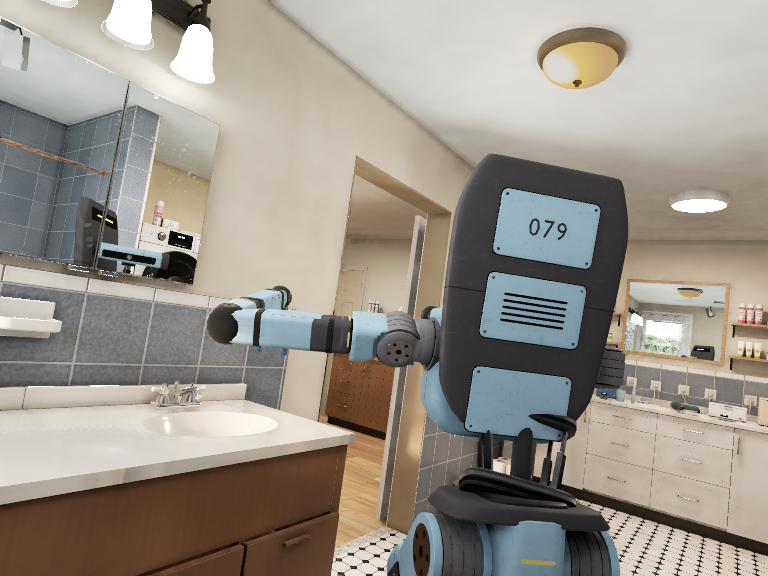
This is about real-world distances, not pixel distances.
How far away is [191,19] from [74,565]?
62.34 inches

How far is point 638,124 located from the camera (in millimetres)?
2477

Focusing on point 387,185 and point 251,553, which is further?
point 387,185

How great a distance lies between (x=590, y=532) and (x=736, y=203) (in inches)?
128.96

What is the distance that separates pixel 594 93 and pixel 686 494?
3.25m

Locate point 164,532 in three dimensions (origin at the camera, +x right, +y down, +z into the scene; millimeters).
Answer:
(-477, 532, 1061)

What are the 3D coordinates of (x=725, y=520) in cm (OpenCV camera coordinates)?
(254.0, 172.9, 362.6)

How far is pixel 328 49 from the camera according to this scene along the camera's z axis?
85.85 inches

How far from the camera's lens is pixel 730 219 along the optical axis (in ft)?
12.37

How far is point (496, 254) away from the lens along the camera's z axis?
1.12 meters

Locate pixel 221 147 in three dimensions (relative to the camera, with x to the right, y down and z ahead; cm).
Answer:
(-59.0, -51.0, 176.9)

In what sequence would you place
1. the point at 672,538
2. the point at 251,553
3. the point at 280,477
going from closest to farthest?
the point at 251,553 < the point at 280,477 < the point at 672,538

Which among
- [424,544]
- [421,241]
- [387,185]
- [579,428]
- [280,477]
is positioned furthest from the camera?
[579,428]

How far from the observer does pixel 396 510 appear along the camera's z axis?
10.121 ft

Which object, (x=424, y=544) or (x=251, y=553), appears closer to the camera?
(x=424, y=544)

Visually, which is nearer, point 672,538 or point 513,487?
point 513,487

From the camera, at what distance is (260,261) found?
6.381 feet

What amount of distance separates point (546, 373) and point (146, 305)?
1.23 m

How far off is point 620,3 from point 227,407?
1.94 meters

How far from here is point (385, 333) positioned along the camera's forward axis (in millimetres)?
1175

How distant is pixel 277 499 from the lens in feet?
4.34

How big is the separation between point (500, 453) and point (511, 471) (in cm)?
319.5

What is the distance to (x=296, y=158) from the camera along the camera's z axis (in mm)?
2066
